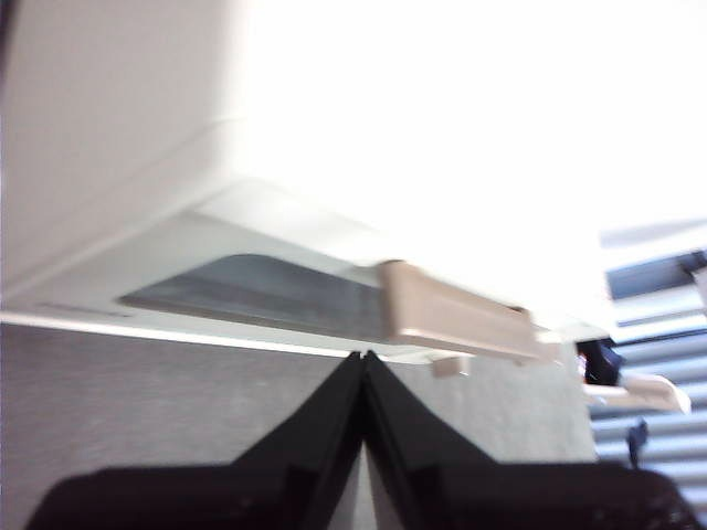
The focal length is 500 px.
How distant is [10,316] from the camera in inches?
7.93

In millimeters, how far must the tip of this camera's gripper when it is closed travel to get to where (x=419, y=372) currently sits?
413

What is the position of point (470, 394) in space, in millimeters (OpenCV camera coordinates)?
(129, 154, 598)

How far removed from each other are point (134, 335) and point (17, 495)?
0.09 m

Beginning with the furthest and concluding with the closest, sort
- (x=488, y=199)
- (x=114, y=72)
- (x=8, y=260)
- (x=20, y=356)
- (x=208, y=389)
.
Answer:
(x=208, y=389)
(x=20, y=356)
(x=488, y=199)
(x=8, y=260)
(x=114, y=72)

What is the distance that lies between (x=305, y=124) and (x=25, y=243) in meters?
0.10

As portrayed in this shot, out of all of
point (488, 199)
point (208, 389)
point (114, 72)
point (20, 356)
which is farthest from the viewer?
point (208, 389)

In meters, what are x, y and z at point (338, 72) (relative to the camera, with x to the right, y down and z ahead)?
(-0.006, -0.052, 0.135)

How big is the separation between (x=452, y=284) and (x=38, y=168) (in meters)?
0.15

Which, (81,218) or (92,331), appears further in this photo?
(92,331)

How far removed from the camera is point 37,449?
0.24 m

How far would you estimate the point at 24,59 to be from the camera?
17.6 cm

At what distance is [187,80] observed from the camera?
118 millimetres

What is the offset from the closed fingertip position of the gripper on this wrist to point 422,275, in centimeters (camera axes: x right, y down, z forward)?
(2.1, -2.6, 5.9)

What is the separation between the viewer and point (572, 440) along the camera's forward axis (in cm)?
86.0

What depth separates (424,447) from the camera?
8.2 centimetres

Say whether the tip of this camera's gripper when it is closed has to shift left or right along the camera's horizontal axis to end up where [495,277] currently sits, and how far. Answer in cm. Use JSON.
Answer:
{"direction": "right", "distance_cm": 5.5}

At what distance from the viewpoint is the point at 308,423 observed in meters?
0.09

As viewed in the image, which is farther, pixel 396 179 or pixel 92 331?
pixel 92 331

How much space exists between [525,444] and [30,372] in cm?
62.3

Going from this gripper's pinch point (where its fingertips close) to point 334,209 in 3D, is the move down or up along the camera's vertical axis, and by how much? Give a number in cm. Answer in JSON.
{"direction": "up", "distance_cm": 4.4}

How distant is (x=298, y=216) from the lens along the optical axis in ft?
0.43

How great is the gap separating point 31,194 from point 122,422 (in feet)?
0.53

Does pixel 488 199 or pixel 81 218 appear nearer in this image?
pixel 81 218

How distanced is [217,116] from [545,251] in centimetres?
20.2

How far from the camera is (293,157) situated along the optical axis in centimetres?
11.8

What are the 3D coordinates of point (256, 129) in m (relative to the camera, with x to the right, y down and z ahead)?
(-0.023, -0.030, 0.111)
